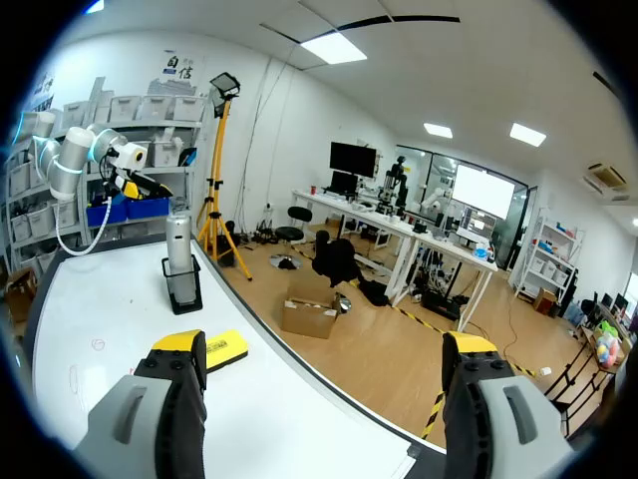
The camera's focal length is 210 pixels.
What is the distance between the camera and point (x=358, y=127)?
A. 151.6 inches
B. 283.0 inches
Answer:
A. 151.6 inches
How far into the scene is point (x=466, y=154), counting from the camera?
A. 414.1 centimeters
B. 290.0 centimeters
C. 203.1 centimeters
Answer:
A. 414.1 centimeters
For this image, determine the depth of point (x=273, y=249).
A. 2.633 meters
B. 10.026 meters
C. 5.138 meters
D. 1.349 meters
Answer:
A. 2.633 meters
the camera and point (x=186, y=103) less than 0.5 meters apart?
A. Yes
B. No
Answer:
B. No
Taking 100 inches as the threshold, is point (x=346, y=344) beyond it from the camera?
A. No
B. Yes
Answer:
A. No
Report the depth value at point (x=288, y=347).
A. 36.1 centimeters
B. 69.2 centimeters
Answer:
A. 36.1 centimeters
